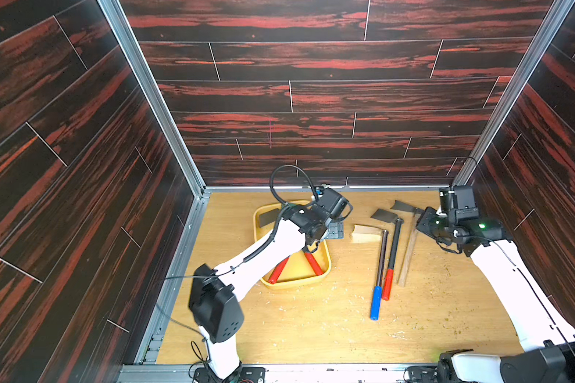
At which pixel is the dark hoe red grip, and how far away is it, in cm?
(386, 215), 110.2 cm
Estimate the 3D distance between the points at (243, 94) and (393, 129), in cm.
55.4
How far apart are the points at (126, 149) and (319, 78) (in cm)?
62.5
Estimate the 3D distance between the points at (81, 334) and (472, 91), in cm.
132.5
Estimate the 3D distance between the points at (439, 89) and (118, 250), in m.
1.115
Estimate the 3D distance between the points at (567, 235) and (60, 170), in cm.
123.7
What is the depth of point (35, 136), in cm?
53.8
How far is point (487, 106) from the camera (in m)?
0.954
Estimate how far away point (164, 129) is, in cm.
98.7
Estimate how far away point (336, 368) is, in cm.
78.5
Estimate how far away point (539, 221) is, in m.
0.797
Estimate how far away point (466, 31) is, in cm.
77.2
